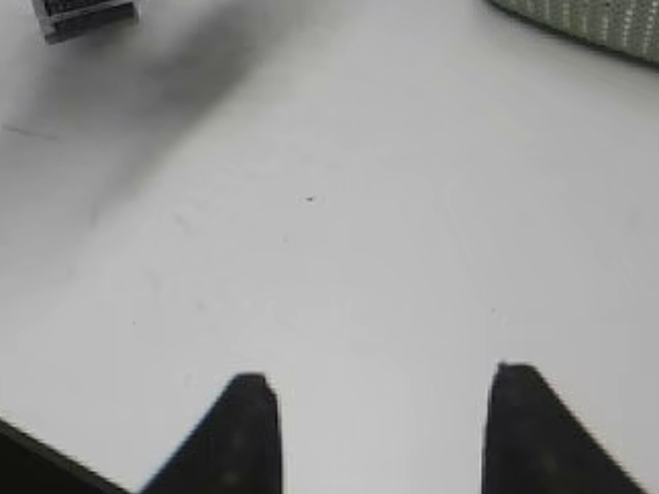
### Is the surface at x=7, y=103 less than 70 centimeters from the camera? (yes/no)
yes

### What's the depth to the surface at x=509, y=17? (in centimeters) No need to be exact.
51 centimeters

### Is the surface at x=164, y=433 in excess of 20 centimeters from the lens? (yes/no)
yes

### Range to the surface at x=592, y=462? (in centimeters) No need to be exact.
9 centimeters

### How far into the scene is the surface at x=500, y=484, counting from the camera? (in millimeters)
106 millimeters

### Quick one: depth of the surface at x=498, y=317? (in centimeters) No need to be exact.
40 centimeters

